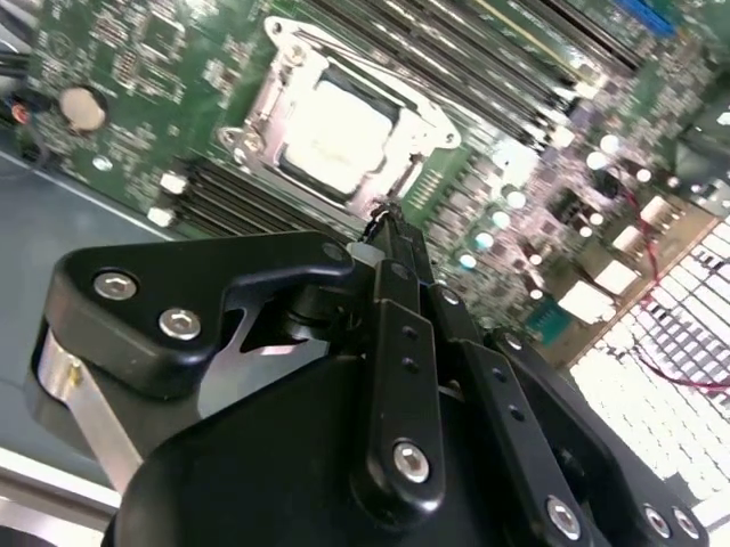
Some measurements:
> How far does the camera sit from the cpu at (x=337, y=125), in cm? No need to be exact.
21 cm
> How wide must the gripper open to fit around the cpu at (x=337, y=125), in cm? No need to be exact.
5 cm
